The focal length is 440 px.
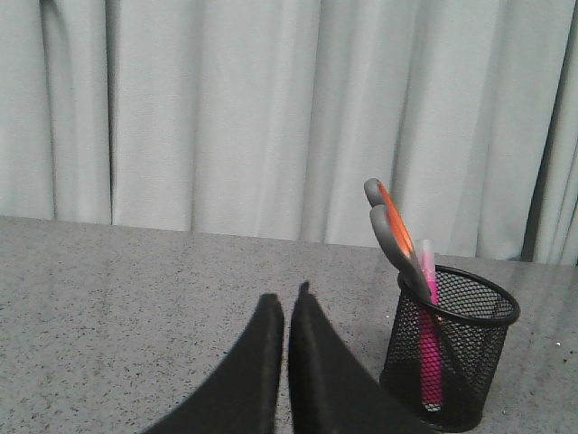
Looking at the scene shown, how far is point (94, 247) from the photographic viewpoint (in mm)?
542

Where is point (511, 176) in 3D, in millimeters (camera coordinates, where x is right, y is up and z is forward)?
(351, 35, 710)

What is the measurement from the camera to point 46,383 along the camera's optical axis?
0.325 metres

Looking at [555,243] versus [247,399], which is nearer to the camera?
[247,399]

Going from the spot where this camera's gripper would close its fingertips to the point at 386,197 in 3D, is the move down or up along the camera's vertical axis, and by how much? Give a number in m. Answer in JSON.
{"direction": "up", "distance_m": 0.034}

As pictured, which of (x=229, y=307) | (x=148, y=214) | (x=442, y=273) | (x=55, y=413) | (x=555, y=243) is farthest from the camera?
(x=555, y=243)

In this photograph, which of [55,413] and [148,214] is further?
[148,214]

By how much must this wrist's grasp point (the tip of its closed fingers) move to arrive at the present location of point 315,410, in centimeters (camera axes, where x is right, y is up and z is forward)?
(0.4, 0.1, -4.8)

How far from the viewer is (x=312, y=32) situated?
1.876ft

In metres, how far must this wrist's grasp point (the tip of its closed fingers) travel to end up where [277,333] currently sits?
0.025

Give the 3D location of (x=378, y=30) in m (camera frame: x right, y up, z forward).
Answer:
(0.116, 0.218, 0.580)

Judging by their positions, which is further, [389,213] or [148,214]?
[148,214]

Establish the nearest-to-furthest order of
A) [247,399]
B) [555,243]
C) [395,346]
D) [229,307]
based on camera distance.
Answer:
1. [247,399]
2. [395,346]
3. [229,307]
4. [555,243]

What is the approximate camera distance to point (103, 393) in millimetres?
323

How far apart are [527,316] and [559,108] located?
342 mm

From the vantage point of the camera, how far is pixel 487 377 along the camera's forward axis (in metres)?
0.330

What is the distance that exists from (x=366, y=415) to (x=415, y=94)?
0.628m

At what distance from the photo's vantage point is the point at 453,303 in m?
0.378

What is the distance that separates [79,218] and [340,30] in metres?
0.434

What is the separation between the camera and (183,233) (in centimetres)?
61.9

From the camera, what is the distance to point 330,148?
641 millimetres

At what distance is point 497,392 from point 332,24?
0.468 m

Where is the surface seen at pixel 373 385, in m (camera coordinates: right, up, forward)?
(0.014, -0.031, 0.075)

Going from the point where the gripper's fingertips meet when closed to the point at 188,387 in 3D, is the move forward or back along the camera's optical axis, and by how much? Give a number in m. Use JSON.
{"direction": "forward", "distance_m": 0.224}

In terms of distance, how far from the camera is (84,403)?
1.021ft

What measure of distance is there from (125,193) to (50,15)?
0.229m

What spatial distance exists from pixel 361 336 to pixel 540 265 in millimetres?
423
